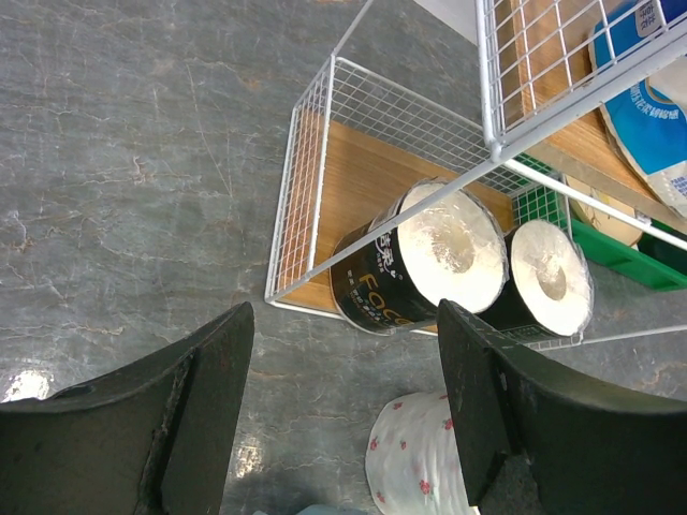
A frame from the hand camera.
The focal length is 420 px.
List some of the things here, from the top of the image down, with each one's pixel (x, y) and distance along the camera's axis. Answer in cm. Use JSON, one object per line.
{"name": "white wire rack", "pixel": [534, 84], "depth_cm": 14.8}
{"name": "white wire rack", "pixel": [348, 93], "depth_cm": 45.2}
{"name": "blue and white bag", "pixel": [647, 121], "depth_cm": 15.9}
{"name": "green plastic basket", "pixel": [542, 202], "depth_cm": 50.4}
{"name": "white floral paper roll", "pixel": [412, 460], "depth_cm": 29.5}

